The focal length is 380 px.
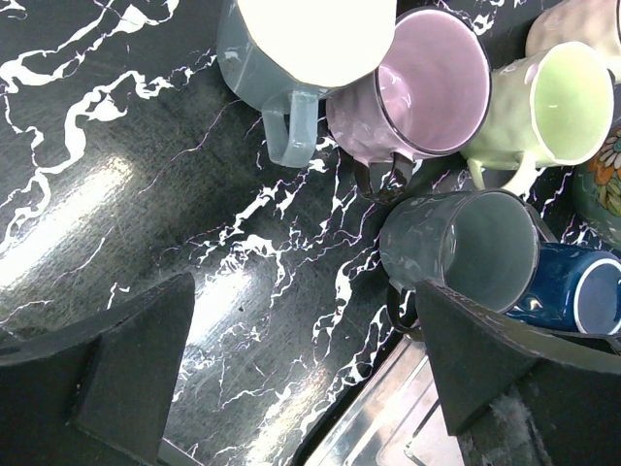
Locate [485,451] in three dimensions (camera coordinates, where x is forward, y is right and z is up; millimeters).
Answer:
(93, 43, -53)

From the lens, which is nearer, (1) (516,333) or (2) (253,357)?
(1) (516,333)

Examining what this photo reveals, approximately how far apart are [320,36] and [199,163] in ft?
0.432

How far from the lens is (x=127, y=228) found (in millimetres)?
255

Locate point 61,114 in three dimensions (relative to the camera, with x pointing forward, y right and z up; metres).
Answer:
(0.237, -0.158, 0.077)

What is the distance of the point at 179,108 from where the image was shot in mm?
261

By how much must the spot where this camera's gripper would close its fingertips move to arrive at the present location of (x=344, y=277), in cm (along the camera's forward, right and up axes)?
(16.8, 3.0, -1.5)

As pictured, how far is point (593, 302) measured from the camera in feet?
0.935

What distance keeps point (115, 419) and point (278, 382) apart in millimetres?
230

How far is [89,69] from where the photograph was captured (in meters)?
0.240

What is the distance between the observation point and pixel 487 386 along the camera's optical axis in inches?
3.62

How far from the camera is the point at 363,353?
32.9cm

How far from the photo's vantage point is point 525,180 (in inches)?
10.77

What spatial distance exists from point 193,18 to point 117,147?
10.3 cm

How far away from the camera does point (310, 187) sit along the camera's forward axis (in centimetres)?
30.0

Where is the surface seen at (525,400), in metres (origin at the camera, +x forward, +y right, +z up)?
(0.077, 0.044, -0.034)

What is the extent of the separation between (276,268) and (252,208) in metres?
0.050

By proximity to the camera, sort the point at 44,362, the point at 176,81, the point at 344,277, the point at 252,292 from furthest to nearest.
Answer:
1. the point at 344,277
2. the point at 252,292
3. the point at 176,81
4. the point at 44,362

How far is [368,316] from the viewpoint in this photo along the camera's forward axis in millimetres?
328

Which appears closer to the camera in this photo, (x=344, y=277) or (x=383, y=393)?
(x=344, y=277)

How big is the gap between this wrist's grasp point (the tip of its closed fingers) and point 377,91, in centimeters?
13.0

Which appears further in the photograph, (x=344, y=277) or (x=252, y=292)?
(x=344, y=277)

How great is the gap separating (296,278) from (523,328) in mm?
218

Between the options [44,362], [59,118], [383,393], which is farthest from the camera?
[383,393]

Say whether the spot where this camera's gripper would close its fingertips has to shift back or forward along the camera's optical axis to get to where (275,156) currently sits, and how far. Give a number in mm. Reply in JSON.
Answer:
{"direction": "forward", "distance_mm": 69}

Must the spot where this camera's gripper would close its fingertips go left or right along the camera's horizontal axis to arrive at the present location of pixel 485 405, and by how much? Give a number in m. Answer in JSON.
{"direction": "right", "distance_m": 0.045}

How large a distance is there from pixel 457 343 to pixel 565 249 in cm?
25.7
